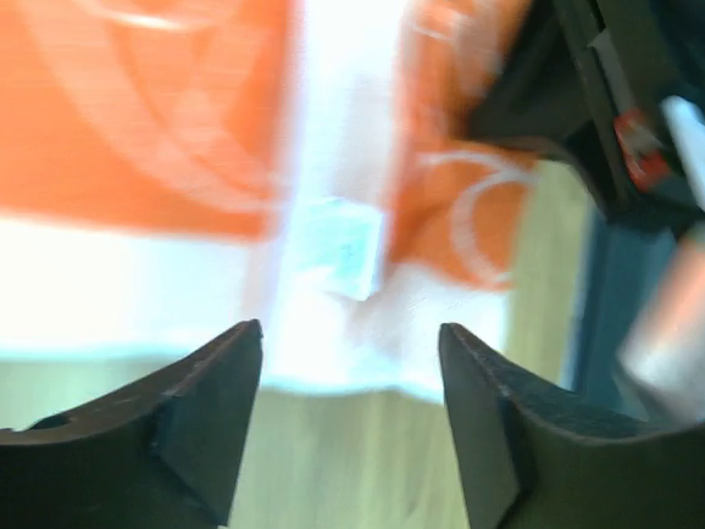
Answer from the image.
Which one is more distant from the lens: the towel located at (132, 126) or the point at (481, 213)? The point at (481, 213)
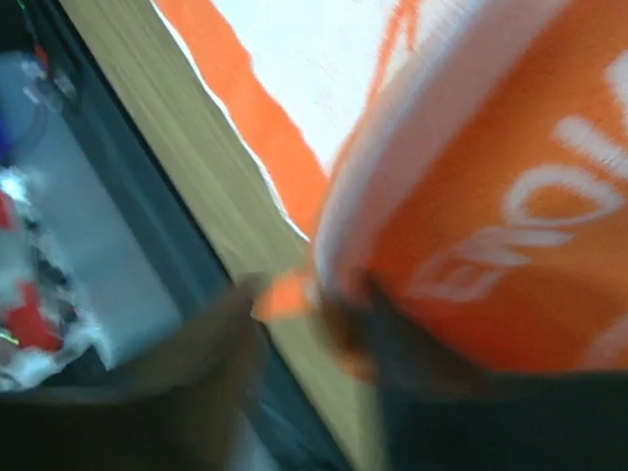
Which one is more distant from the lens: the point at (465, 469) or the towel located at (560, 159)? The towel located at (560, 159)
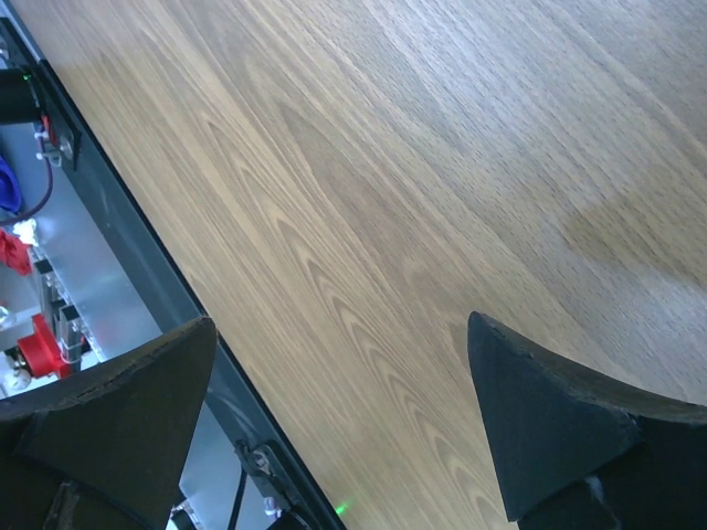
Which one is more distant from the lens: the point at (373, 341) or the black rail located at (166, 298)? The black rail located at (166, 298)
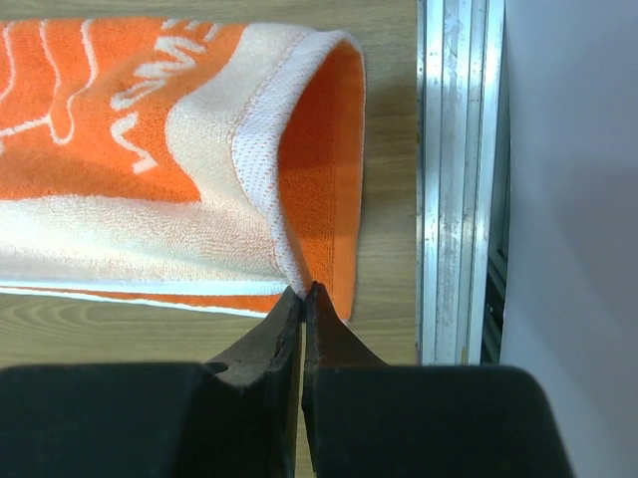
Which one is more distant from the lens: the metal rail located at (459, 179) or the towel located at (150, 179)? The metal rail
